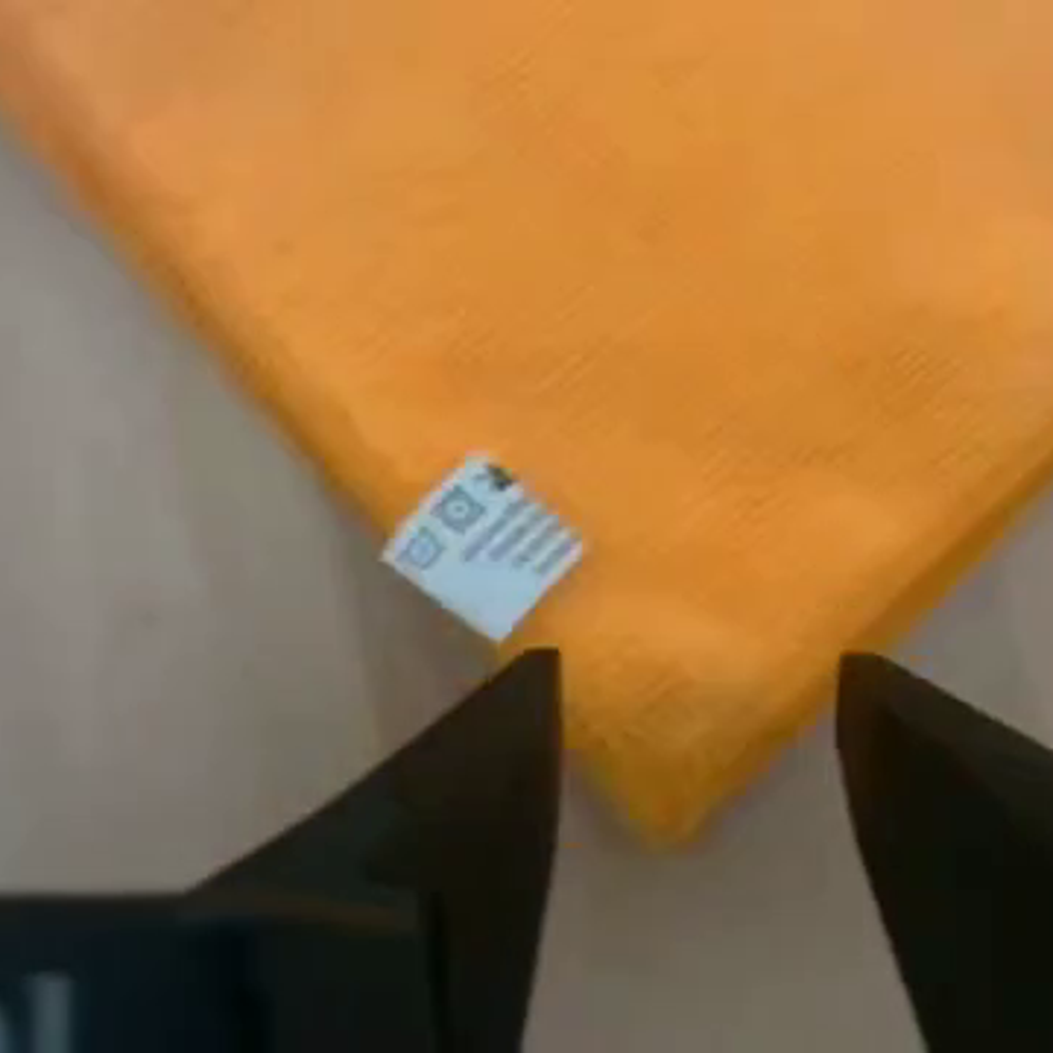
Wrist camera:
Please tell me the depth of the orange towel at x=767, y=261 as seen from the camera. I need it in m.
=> 0.147
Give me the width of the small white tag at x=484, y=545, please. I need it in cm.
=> 2.2
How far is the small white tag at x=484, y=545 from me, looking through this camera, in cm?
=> 13.7
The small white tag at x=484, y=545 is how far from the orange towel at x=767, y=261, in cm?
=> 6.2
